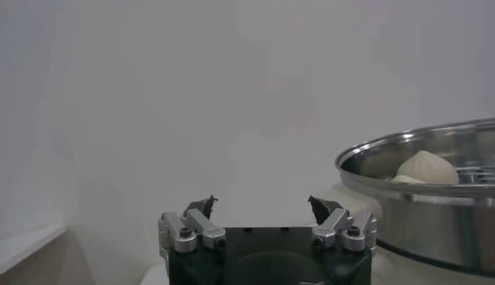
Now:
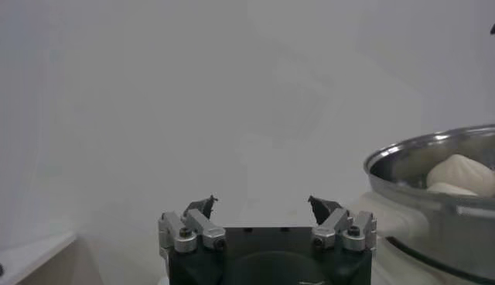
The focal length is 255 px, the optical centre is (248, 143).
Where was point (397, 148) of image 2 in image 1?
[369, 145]
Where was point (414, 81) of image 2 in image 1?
[394, 83]
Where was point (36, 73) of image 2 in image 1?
[28, 69]
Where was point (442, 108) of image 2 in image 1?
[420, 109]
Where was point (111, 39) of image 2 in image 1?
[102, 36]
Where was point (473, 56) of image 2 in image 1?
[449, 60]
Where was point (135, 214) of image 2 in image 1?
[124, 207]
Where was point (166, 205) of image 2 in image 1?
[155, 199]
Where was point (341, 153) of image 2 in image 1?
[324, 151]
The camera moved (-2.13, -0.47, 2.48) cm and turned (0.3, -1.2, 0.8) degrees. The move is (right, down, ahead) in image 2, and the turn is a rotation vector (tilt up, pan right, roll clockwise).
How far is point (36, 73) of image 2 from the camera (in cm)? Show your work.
Match in image 1: (28, 69)
Lens distortion: small
Without the rotation = (28, 69) rotated by (-0.3, 1.2, -0.8) degrees = (36, 75)
Disparity in y = 75 - 73 = 2 px, too small to triangulate
Depth ≈ 56.4 cm
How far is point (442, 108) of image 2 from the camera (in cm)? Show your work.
Match in image 1: (420, 109)
Lens distortion: small
Without the rotation = (420, 109) rotated by (-0.3, 1.2, -0.8) degrees = (427, 107)
Disparity in x = 427 - 442 = -15 px
Pixels from centre = 427 - 248 = 179 px
Depth = (focal length × move right - pixels from centre × move ahead) / disparity = (255 × (-2.13) - 179 × 2.48) / (-15) = (-543.15 - 443.92) / (-15) = -987.07 / (-15) = 65.8 cm
